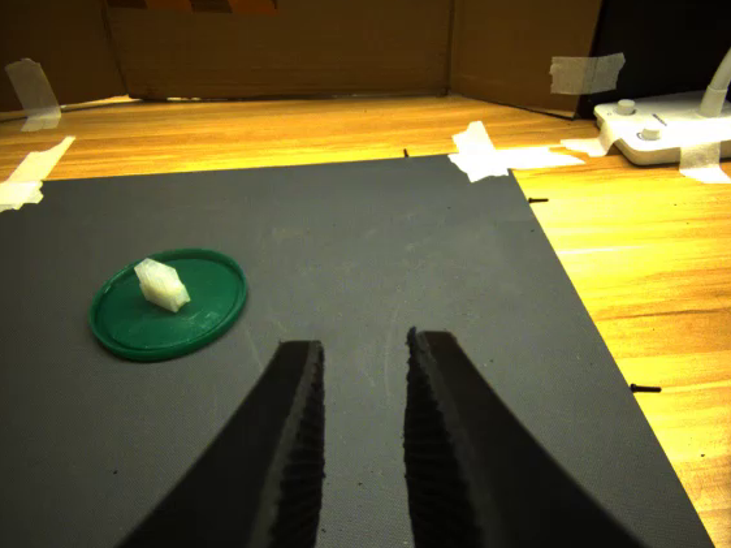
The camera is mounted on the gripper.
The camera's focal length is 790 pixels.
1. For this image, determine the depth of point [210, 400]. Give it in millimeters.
Roughly 340 millimeters from the viewpoint.
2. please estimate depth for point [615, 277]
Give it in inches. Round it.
Looks like 16 inches.
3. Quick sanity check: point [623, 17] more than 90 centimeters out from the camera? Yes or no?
No
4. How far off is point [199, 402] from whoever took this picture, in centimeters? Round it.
It's roughly 34 centimeters from the lens.
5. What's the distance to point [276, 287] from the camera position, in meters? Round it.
Depth: 0.40 meters.
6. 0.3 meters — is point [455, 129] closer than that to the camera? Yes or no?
No
